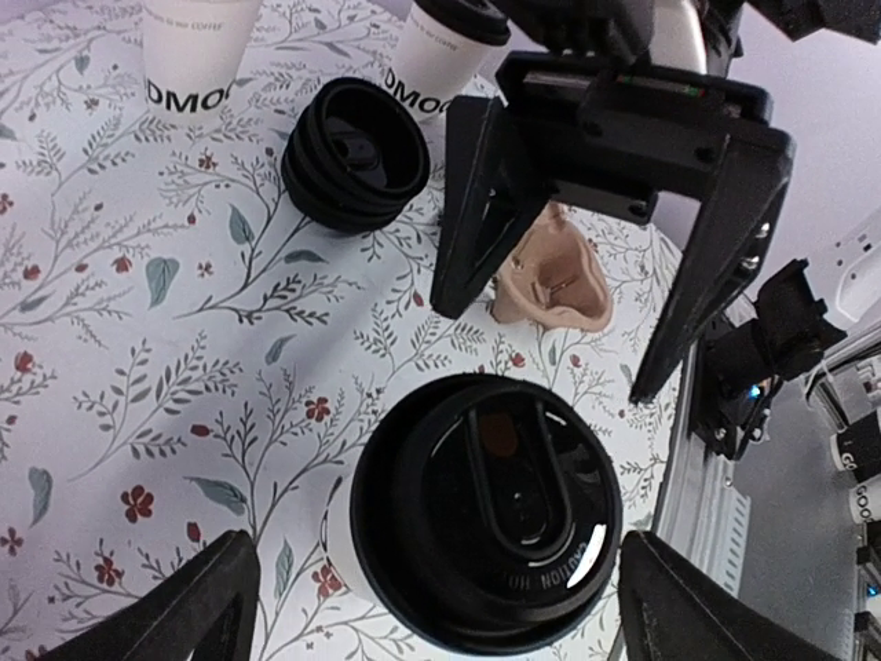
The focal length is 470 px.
In the camera picture, the vertical way to aim at the cup located at (x=194, y=37) is up.
Depth-wise, along the approach, the black lid located at (x=497, y=506) lies in front of the fingers by 0.024 m.
Measured against the claw, the black lid located at (x=497, y=506) lies right.
With the gripper as reference, the cup located at (x=194, y=37) sits to the left.
The fingertips would come level with the cup located at (x=194, y=37) after a forward move of 0.207 m.
